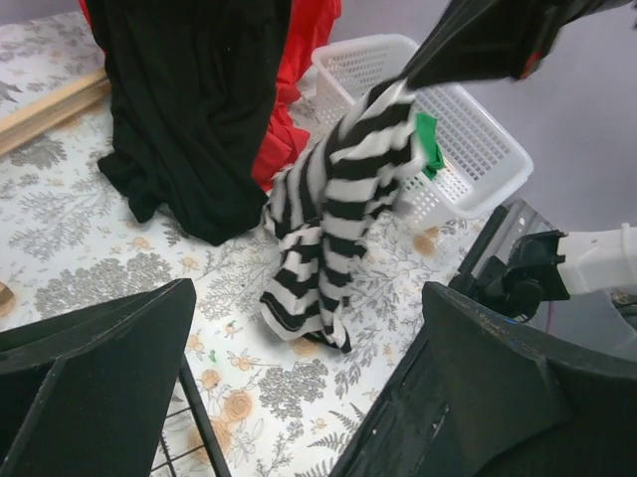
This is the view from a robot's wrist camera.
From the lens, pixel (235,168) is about 465 millimetres away.
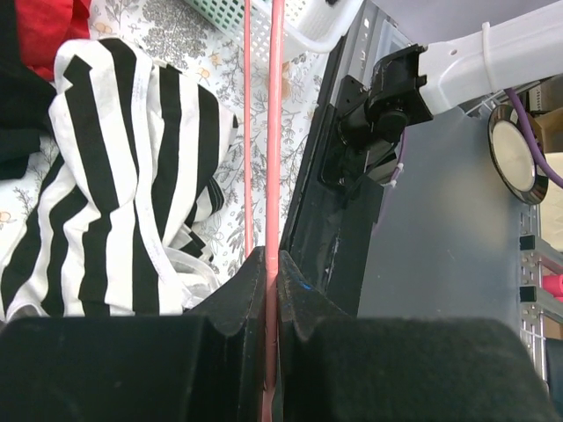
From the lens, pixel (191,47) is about 424 millimetres away.
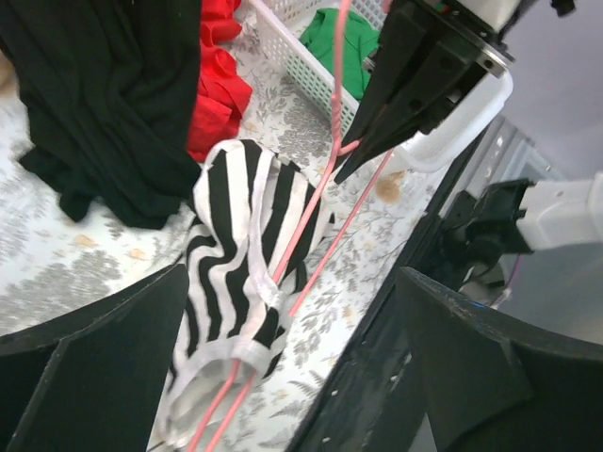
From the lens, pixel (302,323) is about 455 millimetres away.
